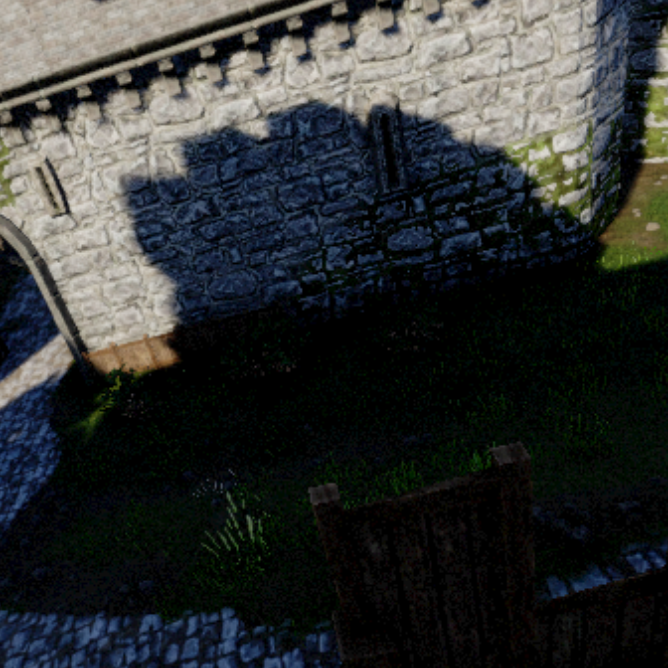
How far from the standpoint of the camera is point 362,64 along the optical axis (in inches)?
610

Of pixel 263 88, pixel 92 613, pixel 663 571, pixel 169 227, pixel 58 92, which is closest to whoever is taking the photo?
pixel 663 571

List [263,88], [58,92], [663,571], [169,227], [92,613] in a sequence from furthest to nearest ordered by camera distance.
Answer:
[169,227] → [263,88] → [58,92] → [92,613] → [663,571]

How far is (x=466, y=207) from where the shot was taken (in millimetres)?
17847

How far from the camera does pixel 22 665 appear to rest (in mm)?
10151

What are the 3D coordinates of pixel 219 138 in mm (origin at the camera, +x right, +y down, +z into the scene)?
(-2921, -4814, 15639)

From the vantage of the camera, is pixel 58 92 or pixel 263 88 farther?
pixel 263 88

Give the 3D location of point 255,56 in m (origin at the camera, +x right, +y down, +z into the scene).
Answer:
(-1.92, -6.35, 14.78)

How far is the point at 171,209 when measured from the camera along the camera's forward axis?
16.3m

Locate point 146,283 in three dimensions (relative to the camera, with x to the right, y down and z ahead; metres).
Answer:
(-5.32, -1.41, 17.20)

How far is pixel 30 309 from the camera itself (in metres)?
23.4

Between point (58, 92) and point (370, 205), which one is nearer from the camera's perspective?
point (58, 92)

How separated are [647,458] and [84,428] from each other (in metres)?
12.9

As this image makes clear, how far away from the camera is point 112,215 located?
16.0 meters

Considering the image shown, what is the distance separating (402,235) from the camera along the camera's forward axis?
17909 mm

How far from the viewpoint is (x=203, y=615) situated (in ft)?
32.4

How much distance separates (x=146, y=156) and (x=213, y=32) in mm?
3285

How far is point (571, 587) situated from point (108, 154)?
13.3 meters

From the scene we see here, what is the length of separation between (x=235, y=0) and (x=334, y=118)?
11.8ft

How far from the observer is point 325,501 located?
327 cm

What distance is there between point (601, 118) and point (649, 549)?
12724mm

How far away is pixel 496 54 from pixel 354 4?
3.56 meters

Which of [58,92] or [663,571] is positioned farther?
[58,92]
